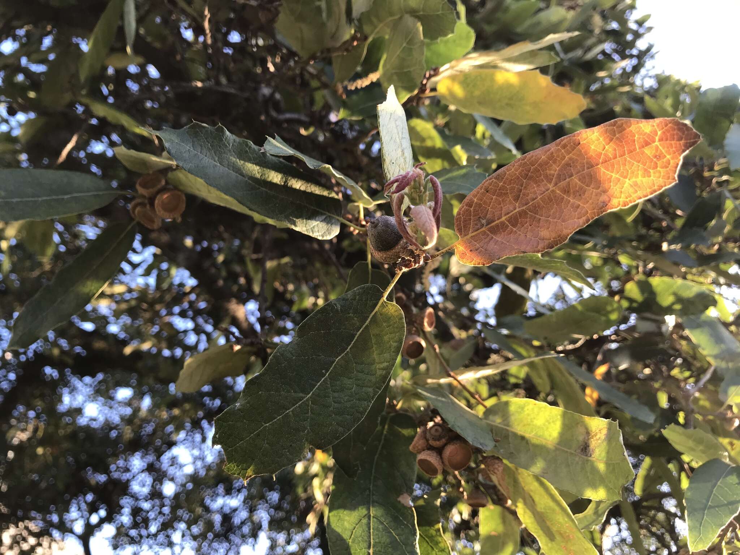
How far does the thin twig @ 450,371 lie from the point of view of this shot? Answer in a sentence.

The thin twig @ 450,371 has a depth from the camera of 10.0 inches.

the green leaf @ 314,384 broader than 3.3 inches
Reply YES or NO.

NO

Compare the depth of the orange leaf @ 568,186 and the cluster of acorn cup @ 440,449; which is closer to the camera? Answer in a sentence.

Of the orange leaf @ 568,186 and the cluster of acorn cup @ 440,449, nearest the camera position is the orange leaf.

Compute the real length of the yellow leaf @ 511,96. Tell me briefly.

The estimated length of the yellow leaf @ 511,96 is 2.7 inches.

